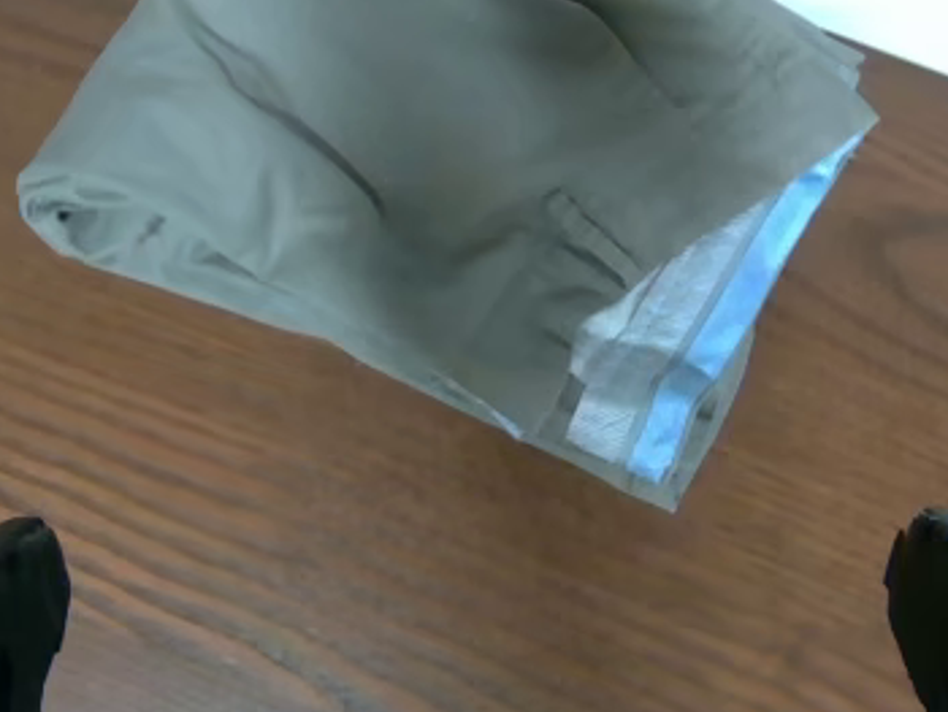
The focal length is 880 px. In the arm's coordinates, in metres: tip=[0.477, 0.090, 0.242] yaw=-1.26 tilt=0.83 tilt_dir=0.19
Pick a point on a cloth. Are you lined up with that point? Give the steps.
Cloth: at (459, 128)
Where the gripper would land if lowered straight down: (382, 575)
Gap right in the picture ≈ 0.021 m
Gap up in the picture ≈ 0.169 m
Picture right, in the arm's axes = (cos(yaw), sin(yaw)) = (cos(-1.26), sin(-1.26)) = (0.306, -0.952)
Picture up, in the arm's axes = (-sin(yaw), cos(yaw)) = (0.952, 0.306)
Move = gap right · picture right + gap up · picture up = 0.021 · (0.306, -0.952) + 0.169 · (0.952, 0.306) = (0.167, 0.032) m
Target = tip + move = (0.477, 0.090) + (0.167, 0.032) = (0.644, 0.122) m
Distance to move = √(0.167² + 0.032²) = 0.170 m
Lined up (within 0.02 m)? 0.170 ≥ 0.02, so no
